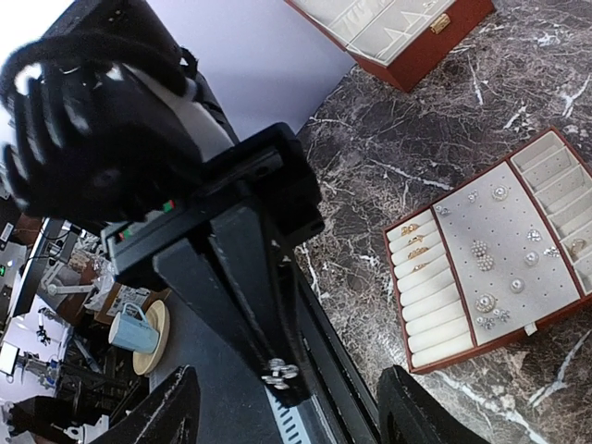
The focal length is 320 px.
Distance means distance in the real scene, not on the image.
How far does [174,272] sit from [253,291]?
0.03 m

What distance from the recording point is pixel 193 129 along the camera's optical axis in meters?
0.11

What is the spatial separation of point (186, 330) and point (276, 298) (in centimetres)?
57.9

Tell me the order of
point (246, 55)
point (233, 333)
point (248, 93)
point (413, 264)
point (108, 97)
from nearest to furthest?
point (108, 97)
point (233, 333)
point (413, 264)
point (246, 55)
point (248, 93)

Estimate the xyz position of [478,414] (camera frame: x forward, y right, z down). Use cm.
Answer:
(18.6, 15.1, 15.1)

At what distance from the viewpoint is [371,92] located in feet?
1.69

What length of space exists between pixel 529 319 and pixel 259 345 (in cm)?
19.8

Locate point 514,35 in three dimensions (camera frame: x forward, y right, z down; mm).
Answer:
(308, 316, -260)

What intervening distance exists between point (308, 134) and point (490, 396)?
54.1 cm

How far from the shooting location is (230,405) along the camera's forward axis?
0.40 m

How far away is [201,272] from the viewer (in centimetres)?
11.3

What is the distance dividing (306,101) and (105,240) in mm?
609

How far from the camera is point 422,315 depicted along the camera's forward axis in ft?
0.82

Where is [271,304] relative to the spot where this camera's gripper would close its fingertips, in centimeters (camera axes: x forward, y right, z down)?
(1.6, -0.6, -2.3)

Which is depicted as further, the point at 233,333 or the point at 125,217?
the point at 233,333

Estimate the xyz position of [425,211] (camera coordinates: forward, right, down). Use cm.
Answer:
(29.9, 14.0, -1.1)

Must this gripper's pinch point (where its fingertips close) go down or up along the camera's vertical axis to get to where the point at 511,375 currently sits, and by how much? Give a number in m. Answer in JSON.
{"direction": "down", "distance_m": 0.066}

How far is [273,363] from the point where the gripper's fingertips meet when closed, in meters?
0.01

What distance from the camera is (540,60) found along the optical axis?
0.871 ft

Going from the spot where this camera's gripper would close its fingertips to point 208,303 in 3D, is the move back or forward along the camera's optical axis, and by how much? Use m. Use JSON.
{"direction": "forward", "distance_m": 0.019}

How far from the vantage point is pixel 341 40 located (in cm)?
53.7

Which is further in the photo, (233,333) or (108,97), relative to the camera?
(233,333)

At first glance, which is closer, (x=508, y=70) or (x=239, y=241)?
(x=239, y=241)

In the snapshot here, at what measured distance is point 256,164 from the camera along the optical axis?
12.9 centimetres

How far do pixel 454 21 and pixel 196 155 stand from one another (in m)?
0.49

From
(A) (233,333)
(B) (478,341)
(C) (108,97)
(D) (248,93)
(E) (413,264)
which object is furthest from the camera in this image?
(D) (248,93)

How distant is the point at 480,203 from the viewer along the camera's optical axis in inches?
9.94
